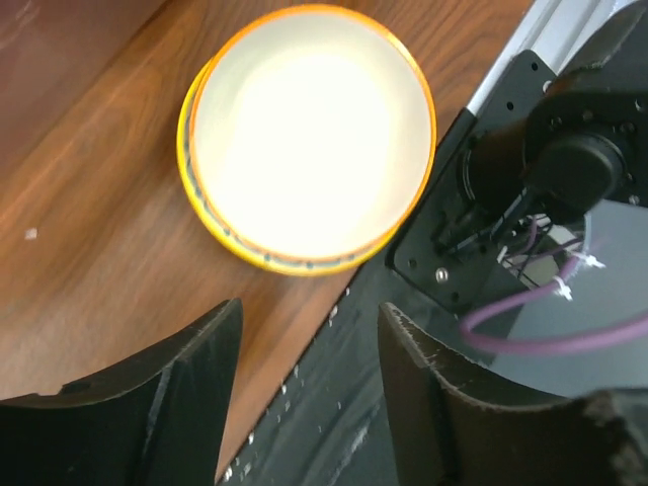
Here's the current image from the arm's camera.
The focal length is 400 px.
[request] From the camera's point of view, which is nearer: the point at (572, 377) or the point at (193, 156)?
[reply] the point at (193, 156)
[request] What distance separates the point at (503, 140) from the camera?
[reply] around 23.9 cm
[request] Tell me how far it is between the point at (355, 317) and the point at (503, 140).
[reply] around 14.3 cm
[request] Kindly provide the distance between the point at (613, 143) and the point at (124, 274).
[reply] around 24.4 cm
[request] So is the point at (435, 385) further from the camera than 20 cm, would you say? Yes or no?
[reply] no
